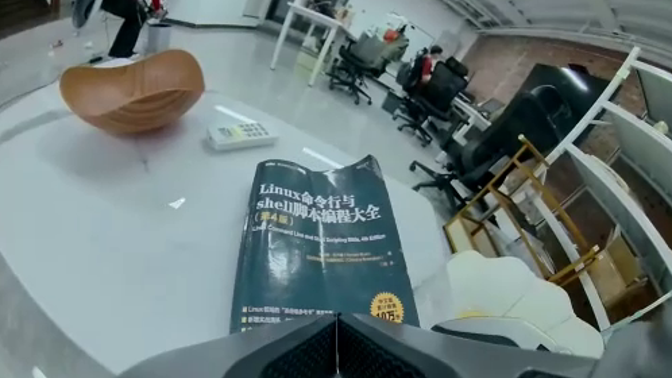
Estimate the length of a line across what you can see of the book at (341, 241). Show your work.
True size ≈ 17.0 cm
Opposite edges: (239, 246), (400, 239)
Apparent size = √((400 - 239)² + (246 - 239)²) = 161 px
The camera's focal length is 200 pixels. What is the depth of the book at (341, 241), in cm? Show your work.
Depth = focal length · true size / apparent size = 200 · 17.0 / 161 = 21.1 cm
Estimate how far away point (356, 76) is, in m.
2.391
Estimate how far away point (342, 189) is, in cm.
26.4
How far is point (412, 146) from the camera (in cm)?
223.4
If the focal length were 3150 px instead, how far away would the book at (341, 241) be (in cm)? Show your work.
Depth = focal length · true size / apparent size = 3150 · 17.0 / 161 = 332.6 cm
